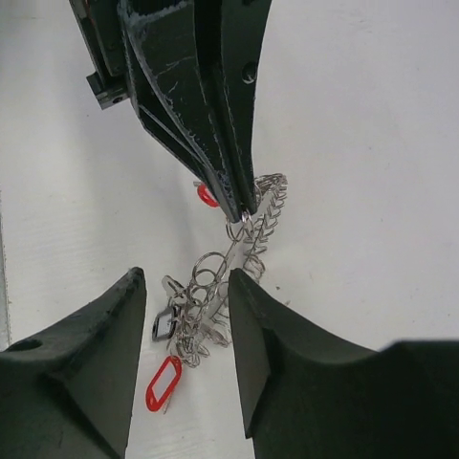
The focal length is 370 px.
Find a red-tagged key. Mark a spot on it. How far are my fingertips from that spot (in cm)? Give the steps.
Where the fingertips would meet: pixel (187, 276), depth ≈ 14.9 cm
Red-tagged key: pixel (166, 378), depth ≈ 29.9 cm
Ahead = object depth − fingertip depth = 29.9 − 14.9 = 15.0 cm
Right of the fingertips ≈ -1.8 cm
Down from the fingertips ≈ 10.0 cm
Total distance = √(ahead² + right² + down²) = √(15.0² + (-1.8)² + 10.0²) = 18.1 cm
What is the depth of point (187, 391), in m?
0.298
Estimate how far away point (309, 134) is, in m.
0.417
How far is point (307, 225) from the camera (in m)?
0.374
